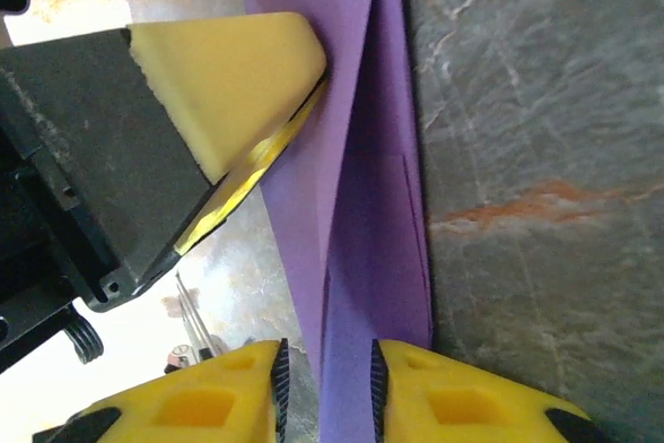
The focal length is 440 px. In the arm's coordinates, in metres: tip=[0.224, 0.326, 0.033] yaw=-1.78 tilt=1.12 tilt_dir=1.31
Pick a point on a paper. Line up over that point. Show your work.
Paper: pixel (350, 233)
Going straight down, the gripper lands at: (398, 337)
Error right in the image ~ -0.021 m
Error up in the image ~ 0.017 m
Image right, in the arm's axes = (cos(yaw), sin(yaw)) = (cos(-1.78), sin(-1.78)) = (-0.208, -0.978)
Image up, in the arm's axes = (-sin(yaw), cos(yaw)) = (0.978, -0.208)
Move = error right * image right + error up * image up = -0.021 * (-0.208, -0.978) + 0.017 * (0.978, -0.208) = (0.021, 0.017) m
Target = tip + move = (0.224, 0.326) + (0.021, 0.017) = (0.245, 0.343) m
Distance to move = sqrt(0.021**2 + 0.017**2) = 0.027 m
Lined up to begin with (within 0.02 m)? 0.027 >= 0.02, so no
